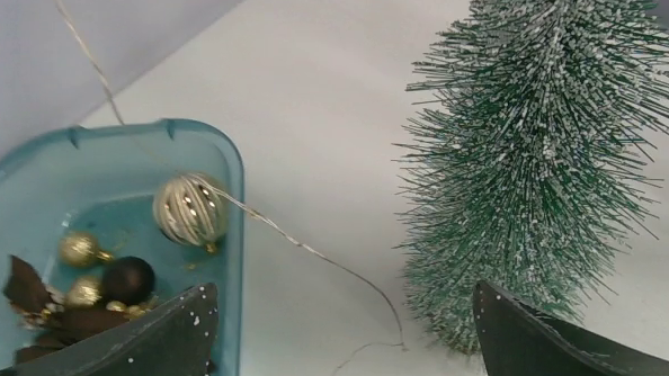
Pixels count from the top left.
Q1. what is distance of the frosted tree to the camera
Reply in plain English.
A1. Depth: 154 millimeters.

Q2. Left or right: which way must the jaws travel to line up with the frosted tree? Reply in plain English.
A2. Right, that's it.

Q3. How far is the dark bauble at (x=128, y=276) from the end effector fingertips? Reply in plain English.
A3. The dark bauble at (x=128, y=276) is 329 millimeters away.

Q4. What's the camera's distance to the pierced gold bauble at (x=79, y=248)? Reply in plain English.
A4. Roughly 435 millimeters from the viewpoint.

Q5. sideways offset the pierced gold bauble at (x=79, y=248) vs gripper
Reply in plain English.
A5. Roughly 267 millimeters to the left for the pierced gold bauble at (x=79, y=248).

